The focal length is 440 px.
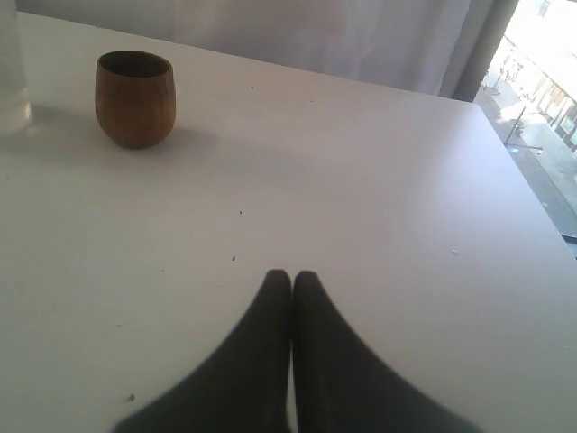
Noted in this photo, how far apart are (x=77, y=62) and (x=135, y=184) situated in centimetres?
29.0

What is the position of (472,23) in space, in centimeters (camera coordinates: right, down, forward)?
(30.2, -28.3, 73.0)

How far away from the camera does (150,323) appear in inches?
11.40

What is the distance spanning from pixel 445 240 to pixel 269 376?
0.372 m

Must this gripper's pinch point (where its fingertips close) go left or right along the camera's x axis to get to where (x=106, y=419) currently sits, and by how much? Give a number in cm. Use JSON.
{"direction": "left", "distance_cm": 9.7}

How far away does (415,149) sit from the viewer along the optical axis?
552 mm

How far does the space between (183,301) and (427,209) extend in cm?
26.1

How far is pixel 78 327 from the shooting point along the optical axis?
28.0 cm

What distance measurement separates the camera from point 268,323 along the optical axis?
8.8cm

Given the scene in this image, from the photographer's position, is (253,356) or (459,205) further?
(459,205)

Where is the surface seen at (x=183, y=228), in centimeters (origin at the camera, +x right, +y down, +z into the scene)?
(-8.6, 2.6, 36.8)

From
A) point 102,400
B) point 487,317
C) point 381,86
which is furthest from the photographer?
point 381,86

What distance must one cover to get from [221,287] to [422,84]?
591 mm

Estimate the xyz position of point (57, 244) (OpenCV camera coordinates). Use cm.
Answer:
(-17.1, 3.5, 33.3)

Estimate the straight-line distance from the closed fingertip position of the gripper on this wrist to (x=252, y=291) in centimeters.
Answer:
20.8

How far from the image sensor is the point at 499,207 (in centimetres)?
47.2

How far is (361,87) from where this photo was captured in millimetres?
697

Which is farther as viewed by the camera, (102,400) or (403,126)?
(403,126)

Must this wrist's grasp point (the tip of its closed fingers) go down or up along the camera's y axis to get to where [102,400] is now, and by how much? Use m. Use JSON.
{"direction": "down", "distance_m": 0.078}

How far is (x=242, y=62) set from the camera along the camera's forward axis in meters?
0.703

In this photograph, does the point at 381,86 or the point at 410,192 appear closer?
the point at 410,192

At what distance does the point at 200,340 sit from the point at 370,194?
23.8 cm

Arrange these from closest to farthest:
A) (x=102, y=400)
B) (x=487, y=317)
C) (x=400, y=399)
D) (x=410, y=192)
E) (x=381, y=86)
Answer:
(x=400, y=399) < (x=102, y=400) < (x=487, y=317) < (x=410, y=192) < (x=381, y=86)

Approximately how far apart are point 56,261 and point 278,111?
0.340 meters

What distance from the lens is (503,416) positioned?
0.275 meters

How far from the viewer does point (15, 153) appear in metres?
0.415

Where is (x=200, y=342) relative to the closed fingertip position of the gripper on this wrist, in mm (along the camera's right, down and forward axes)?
(-57, 59, 164)
